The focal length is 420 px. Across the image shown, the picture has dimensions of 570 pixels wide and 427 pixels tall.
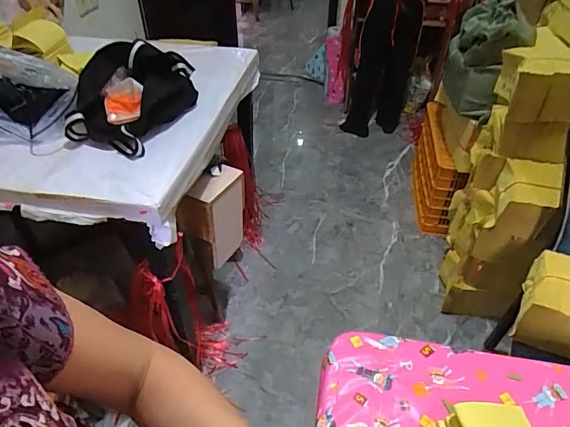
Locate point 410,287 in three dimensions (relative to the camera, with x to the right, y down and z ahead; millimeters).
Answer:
(541, 320, 1830)

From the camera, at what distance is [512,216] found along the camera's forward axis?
1.315 meters

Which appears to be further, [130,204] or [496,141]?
[496,141]

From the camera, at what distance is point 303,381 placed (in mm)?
1480

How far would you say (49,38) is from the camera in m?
1.454

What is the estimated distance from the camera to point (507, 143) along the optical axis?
54.56 inches

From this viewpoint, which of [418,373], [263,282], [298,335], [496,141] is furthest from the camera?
[263,282]

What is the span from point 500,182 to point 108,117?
1244 mm

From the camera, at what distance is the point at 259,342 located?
5.244 ft

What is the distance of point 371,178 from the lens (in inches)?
92.42

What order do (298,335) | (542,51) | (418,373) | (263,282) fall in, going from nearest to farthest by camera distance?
(418,373) → (542,51) → (298,335) → (263,282)

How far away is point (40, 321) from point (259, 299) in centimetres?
146.9

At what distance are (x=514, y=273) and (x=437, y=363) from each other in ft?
3.176

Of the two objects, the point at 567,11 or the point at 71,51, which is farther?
the point at 567,11

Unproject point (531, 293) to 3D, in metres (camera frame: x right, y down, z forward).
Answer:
(0.641, 0.208, 1.101)

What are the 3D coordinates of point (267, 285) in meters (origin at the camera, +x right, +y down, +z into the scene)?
(-0.072, 0.305, 1.775)

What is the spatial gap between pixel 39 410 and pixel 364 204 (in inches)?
81.02

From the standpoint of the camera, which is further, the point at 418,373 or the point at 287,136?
the point at 287,136

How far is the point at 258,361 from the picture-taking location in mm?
1557

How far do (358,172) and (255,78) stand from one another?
0.945 m

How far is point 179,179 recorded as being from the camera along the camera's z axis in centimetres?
101.0

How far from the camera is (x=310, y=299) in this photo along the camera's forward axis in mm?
1745

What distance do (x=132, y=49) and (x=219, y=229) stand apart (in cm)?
65.8
